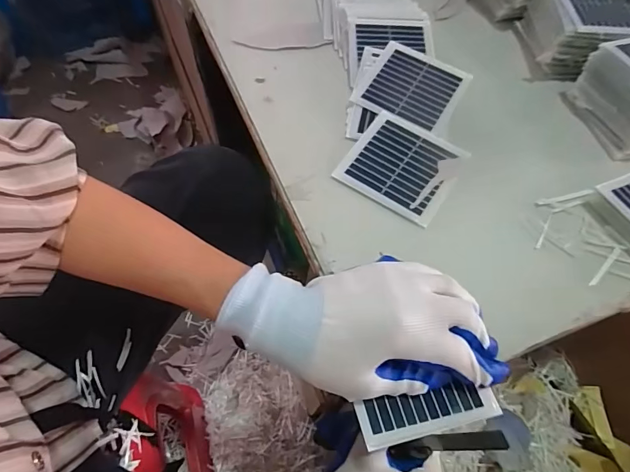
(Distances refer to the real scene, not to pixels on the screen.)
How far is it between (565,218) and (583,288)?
0.07m

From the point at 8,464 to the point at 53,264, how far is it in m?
0.12

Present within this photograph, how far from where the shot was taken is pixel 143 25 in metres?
1.67

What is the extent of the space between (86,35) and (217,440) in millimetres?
1661

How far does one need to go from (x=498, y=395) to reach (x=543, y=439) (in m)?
0.10

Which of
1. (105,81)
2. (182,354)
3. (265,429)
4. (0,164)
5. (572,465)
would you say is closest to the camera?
(0,164)

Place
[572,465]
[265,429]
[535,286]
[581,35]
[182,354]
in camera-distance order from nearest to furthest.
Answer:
[535,286], [581,35], [572,465], [265,429], [182,354]

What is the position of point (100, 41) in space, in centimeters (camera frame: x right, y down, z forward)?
(-86.7, -78.1, 162.3)

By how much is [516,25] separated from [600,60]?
0.15 m

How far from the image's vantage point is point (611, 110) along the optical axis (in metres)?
0.43

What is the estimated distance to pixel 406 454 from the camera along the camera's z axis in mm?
289

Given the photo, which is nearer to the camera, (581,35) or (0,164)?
(0,164)

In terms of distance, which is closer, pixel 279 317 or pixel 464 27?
pixel 279 317

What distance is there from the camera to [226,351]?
3.383ft

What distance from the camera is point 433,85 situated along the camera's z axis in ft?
1.41

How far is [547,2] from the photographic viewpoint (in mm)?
511

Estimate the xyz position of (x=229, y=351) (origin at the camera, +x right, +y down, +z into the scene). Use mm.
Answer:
(-221, 298, 1032)

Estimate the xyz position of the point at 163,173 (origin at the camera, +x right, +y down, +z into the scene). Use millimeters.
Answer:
(-143, -59, 379)

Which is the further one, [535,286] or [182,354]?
[182,354]

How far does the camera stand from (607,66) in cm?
42.5

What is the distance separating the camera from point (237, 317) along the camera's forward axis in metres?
0.25

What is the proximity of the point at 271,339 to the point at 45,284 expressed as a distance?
0.608 feet

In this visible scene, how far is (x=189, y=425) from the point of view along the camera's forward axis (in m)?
0.80
